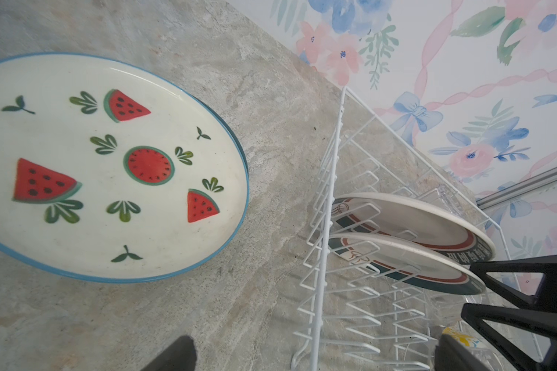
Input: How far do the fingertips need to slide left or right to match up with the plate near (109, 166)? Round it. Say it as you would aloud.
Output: Left seventeen centimetres.
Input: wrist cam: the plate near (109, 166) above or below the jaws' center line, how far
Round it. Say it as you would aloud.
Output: Up two centimetres.
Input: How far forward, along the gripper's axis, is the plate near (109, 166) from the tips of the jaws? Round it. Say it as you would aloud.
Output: Fourteen centimetres.
